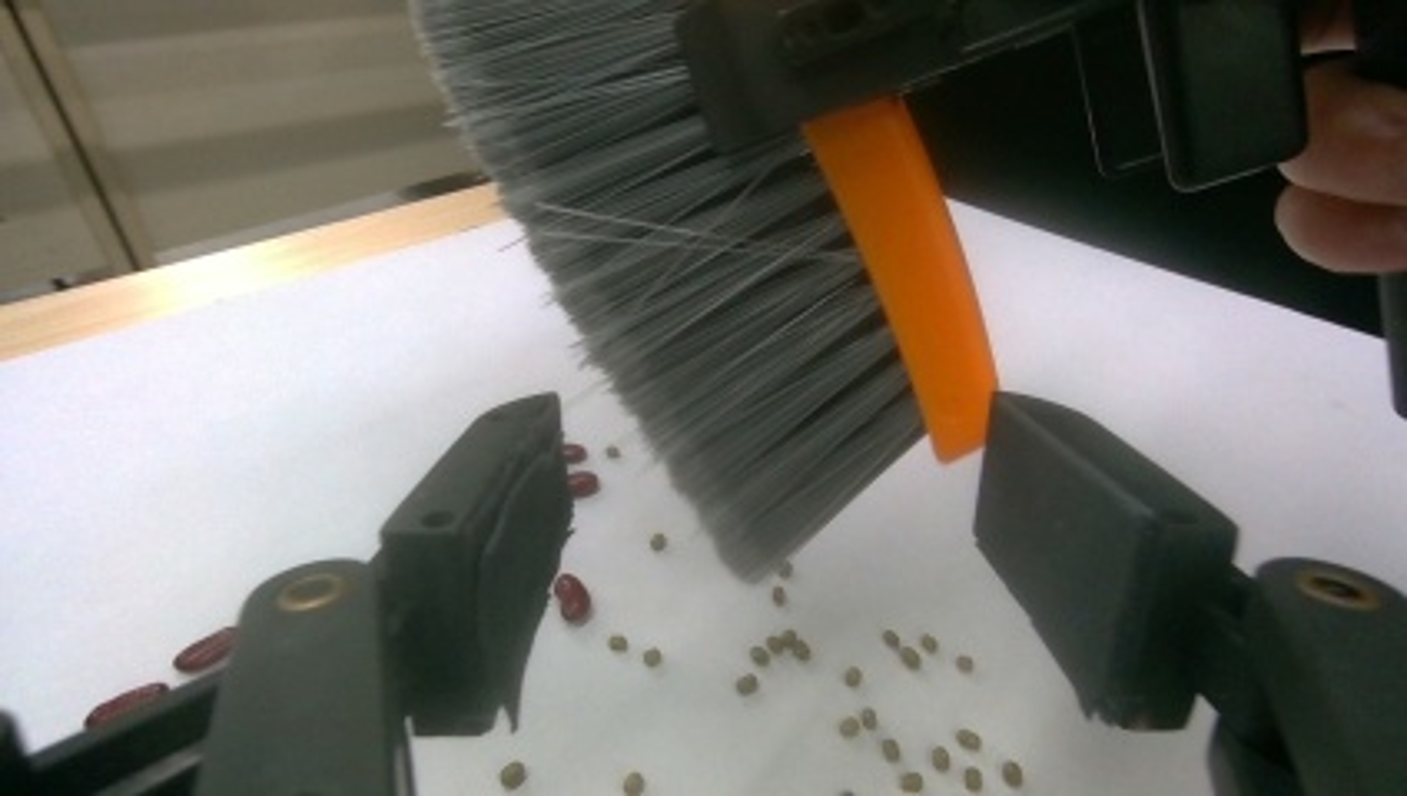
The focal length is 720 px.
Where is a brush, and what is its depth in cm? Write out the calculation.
Position in the image: (691, 240)
Edges: (561, 304), (901, 110)
Size in pixels = √((901 − 561)² + (304 − 110)²) = 391 px
Physical size ≈ 6.9 cm
Depth = focal length × physical size / size in pixels = 720 × 6.9 / 391 = 12.7 cm
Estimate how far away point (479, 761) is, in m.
0.17
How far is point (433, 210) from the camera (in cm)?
47.2
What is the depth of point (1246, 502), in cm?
26.0
